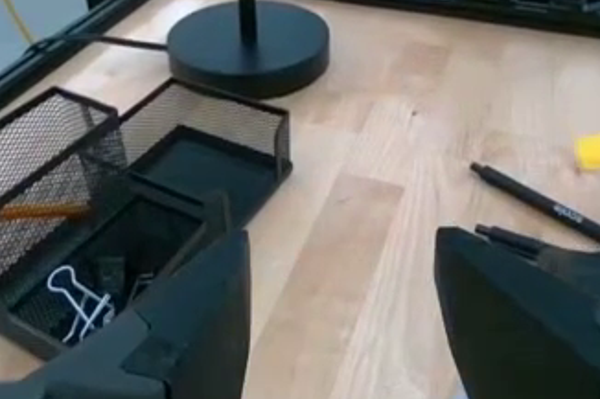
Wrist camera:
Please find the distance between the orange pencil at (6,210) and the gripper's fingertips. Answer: Approximately 246 millimetres
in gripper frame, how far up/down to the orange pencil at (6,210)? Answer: 80 millimetres down
